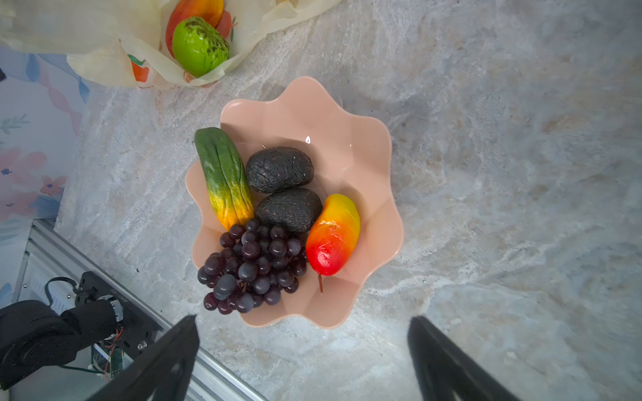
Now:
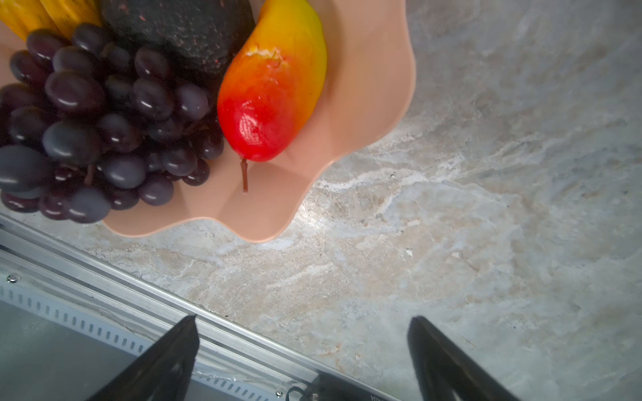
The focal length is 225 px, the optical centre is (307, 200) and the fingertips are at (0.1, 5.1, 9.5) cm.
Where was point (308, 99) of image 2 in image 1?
[351, 241]
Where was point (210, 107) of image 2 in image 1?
[300, 248]
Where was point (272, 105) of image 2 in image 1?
[333, 246]
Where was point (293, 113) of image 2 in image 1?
[344, 249]
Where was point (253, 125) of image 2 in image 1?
[325, 256]
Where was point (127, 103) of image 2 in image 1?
[266, 251]
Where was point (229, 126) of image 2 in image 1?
[312, 257]
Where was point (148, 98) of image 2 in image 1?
[276, 248]
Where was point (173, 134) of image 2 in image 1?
[284, 264]
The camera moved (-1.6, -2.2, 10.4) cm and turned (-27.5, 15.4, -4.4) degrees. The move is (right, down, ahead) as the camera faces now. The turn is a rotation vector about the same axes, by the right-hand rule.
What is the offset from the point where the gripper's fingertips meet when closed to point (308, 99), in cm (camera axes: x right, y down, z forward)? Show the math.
Match in image 1: (351, 241)
Lens distortion: small, but non-square pixels can throw off triangulation
Depth ≈ 11.8 cm
Right of the camera ≈ 0.1 cm
Down from the camera ≈ -4.9 cm
From the fingertips = (right, down, depth) − fingertips = (0.1, -4.9, 11.8) − (0.1, 5.1, 9.5) = (0.0, -10.0, 2.3) cm
Between the fingers? no
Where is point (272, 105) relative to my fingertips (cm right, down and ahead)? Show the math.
Match in image 1: (333, 246)
Lens distortion: small, but non-square pixels can throw off triangulation
Depth ≈ 10.9 cm
Right of the camera ≈ -1.7 cm
Down from the camera ≈ -4.3 cm
From the fingertips = (right, down, depth) − fingertips = (-1.7, -4.3, 10.9) − (0.1, 5.1, 9.5) = (-1.8, -9.4, 1.4) cm
Between the fingers? no
